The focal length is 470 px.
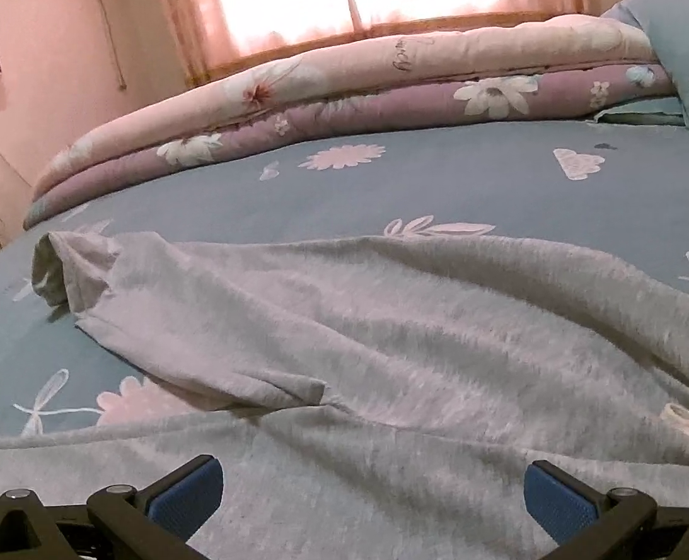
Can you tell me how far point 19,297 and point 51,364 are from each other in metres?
0.335

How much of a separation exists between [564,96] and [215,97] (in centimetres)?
75.5

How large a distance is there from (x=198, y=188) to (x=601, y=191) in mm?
705

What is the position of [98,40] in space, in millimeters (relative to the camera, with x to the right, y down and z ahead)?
(-1353, -1366, 2084)

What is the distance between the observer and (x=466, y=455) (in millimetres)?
202

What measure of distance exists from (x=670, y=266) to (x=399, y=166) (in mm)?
431

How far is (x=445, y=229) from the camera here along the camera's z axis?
461mm

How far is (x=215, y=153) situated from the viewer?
105.7cm

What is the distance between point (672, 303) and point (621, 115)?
71.2cm

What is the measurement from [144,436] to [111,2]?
282.4 centimetres

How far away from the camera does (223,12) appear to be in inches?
86.62

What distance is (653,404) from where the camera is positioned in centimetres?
20.6

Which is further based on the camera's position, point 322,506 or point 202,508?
point 322,506

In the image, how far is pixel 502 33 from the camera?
0.830 meters

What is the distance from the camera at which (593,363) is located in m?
0.232

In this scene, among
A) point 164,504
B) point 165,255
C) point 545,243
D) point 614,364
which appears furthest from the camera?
point 165,255

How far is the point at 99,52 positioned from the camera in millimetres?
2105

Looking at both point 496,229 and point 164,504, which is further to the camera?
point 496,229

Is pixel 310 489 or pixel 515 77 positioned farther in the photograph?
pixel 515 77

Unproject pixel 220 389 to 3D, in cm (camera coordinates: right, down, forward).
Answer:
(-7.6, 6.5, 27.5)

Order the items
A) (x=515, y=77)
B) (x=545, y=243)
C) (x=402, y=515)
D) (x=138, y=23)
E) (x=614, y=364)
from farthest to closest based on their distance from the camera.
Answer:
1. (x=138, y=23)
2. (x=515, y=77)
3. (x=545, y=243)
4. (x=614, y=364)
5. (x=402, y=515)

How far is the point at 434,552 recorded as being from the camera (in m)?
0.176

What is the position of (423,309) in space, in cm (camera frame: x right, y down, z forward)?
(5.7, 2.1, 33.8)
